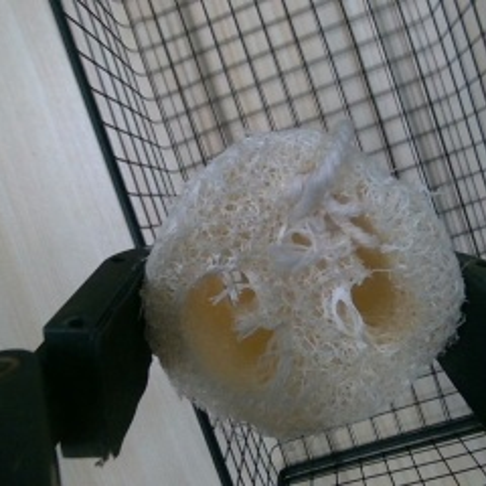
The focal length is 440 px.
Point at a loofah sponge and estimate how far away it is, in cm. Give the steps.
Position in the image: (302, 288)
Edges: (199, 404), (391, 176)
Span in the image = √((391 - 199)² + (404 - 176)²) = 298 px
Actual span ≈ 4.9 cm
Distance from the camera = focal length · actual span / span in the image = 440 · 4.9 / 298 = 7.2 cm
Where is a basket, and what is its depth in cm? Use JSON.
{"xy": [201, 73], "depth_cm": 22.5}
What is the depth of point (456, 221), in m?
0.219
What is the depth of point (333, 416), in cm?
7.4
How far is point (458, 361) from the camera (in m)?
0.084
